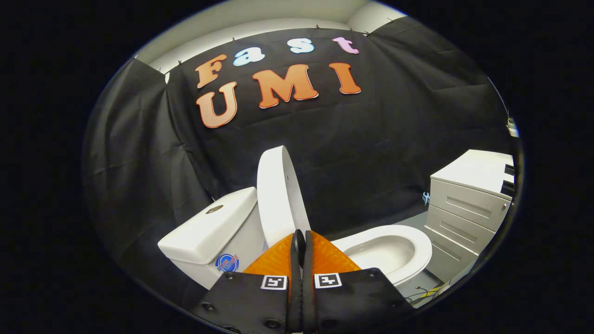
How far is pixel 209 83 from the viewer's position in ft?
2.46

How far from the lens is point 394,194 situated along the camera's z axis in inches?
42.36

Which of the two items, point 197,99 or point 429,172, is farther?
point 429,172

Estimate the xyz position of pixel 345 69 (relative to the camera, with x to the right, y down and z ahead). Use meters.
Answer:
(0.316, -0.877, 0.839)

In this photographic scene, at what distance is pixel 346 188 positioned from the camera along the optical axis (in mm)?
1017

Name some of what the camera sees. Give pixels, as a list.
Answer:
- white toilet lid (279, 195)
- white drawer cabinet (469, 203)
- tank (211, 227)

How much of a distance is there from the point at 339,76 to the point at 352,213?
3.797 ft

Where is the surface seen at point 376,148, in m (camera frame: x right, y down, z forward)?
(0.525, -0.201, 0.981)

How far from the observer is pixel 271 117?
869 mm

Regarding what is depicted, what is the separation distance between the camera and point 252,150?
899mm

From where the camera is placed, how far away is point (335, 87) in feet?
2.84

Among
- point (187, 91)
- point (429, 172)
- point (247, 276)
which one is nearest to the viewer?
point (247, 276)

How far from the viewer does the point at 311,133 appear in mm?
915

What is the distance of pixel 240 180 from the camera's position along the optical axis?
0.93 metres

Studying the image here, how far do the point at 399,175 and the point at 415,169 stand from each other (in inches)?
7.99

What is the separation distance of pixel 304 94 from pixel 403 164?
3.136ft

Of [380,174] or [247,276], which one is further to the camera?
[380,174]

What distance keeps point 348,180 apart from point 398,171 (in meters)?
0.46
